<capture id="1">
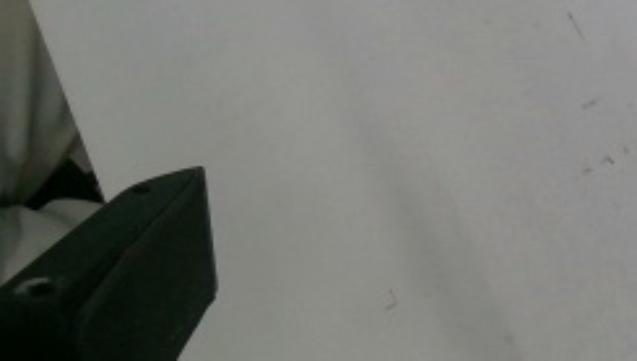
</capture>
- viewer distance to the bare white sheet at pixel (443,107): 0.260 metres
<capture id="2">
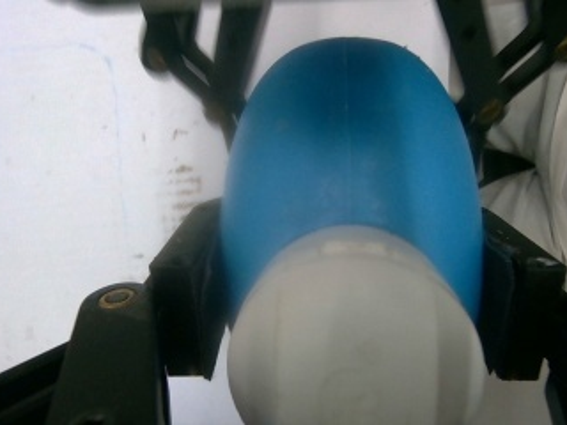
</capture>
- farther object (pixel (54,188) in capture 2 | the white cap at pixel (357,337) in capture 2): pixel (54,188) in capture 2
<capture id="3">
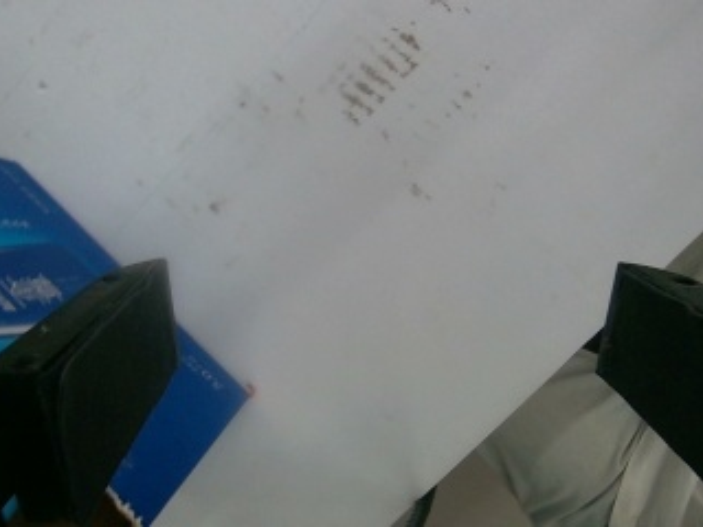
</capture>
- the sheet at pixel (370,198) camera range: 0.337 metres
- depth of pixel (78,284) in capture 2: 0.386 metres
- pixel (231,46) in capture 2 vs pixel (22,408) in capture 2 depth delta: 0.025 metres
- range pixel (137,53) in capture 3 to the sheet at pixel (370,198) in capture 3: 0.197 metres
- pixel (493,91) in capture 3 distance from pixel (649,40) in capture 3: 0.110 metres
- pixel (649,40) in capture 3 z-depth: 0.327 metres
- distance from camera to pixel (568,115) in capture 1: 0.247 metres
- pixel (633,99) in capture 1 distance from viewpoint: 0.242 metres
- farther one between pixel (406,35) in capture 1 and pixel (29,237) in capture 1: pixel (29,237) in capture 1
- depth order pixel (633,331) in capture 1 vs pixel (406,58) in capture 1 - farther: pixel (406,58) in capture 1
